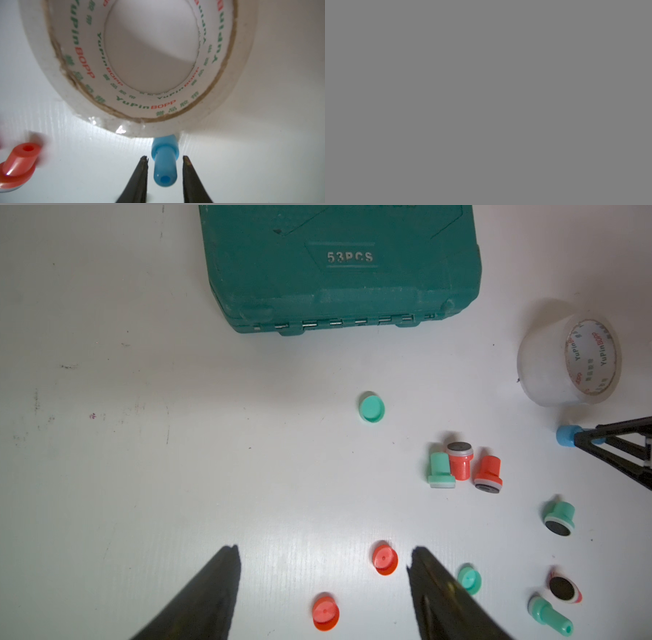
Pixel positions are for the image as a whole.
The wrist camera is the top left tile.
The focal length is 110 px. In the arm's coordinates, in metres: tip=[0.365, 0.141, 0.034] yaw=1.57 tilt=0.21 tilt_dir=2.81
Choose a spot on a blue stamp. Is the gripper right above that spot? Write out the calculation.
Blue stamp: at (164, 165)
Spot straight below the gripper: (165, 164)
Gap right in the image ≈ -0.002 m
Gap up in the image ≈ 0.010 m
Image right, in the arm's axes = (cos(yaw), sin(yaw)) = (cos(1.57), sin(1.57)) = (0.001, 1.000)
Image up, in the arm's axes = (-sin(yaw), cos(yaw)) = (-1.000, 0.001)
Move = gap right × image right + gap up × image up = -0.002 × (0.001, 1.000) + 0.010 × (-1.000, 0.001) = (-0.010, -0.002) m
New position = tip + move = (0.365, 0.141) + (-0.010, -0.002) = (0.355, 0.139) m
Distance to move = √((-0.010)² + (-0.002)²) = 0.010 m
Lined up (within 0.02 m)? 0.010 < 0.02, so yes
